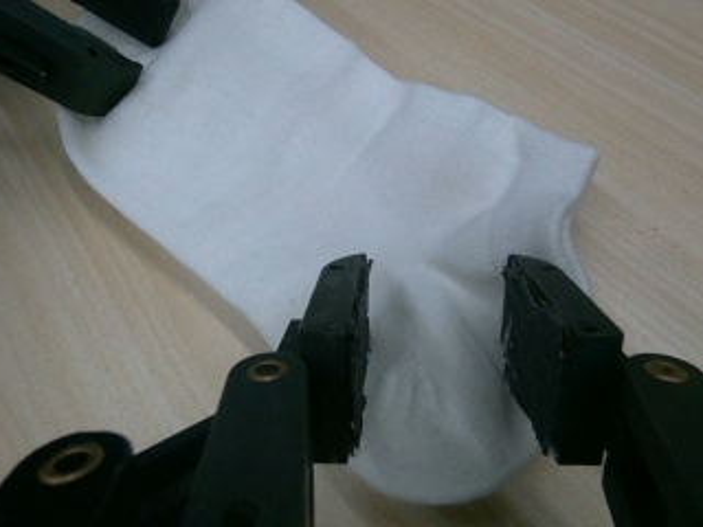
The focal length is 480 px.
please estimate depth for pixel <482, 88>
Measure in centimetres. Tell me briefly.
Maybe 14.5 centimetres.
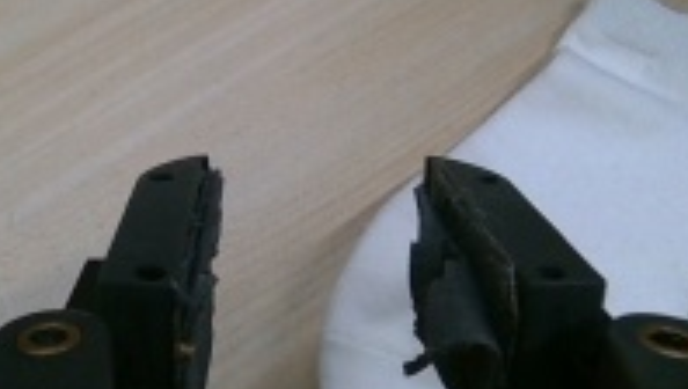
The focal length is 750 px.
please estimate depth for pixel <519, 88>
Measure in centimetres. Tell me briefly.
Maybe 19.4 centimetres.
